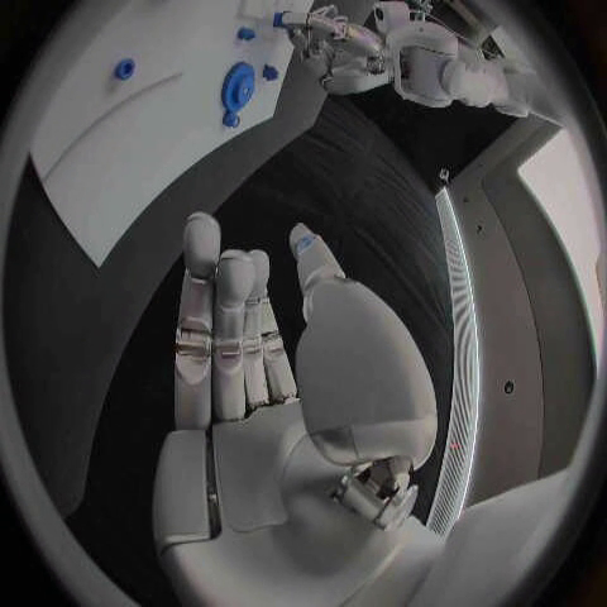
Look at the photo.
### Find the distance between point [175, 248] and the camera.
It's roughly 26 cm from the lens.

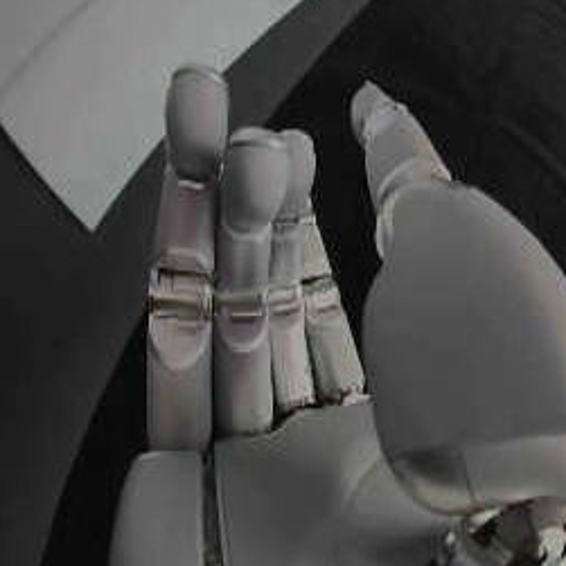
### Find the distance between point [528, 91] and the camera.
It's roughly 81 cm from the lens.

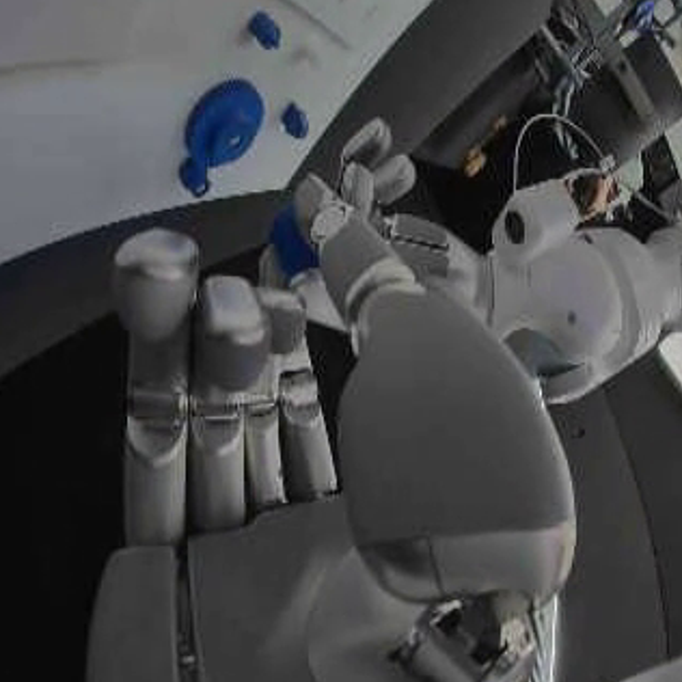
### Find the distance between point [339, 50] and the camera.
It's roughly 19 cm from the lens.

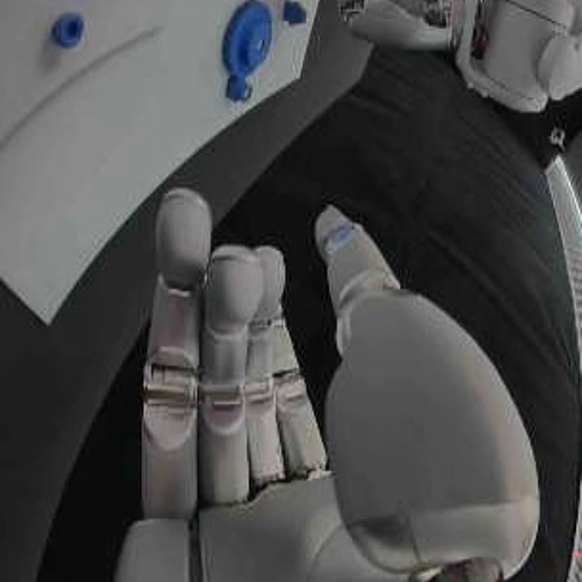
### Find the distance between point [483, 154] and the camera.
It's roughly 142 cm from the lens.

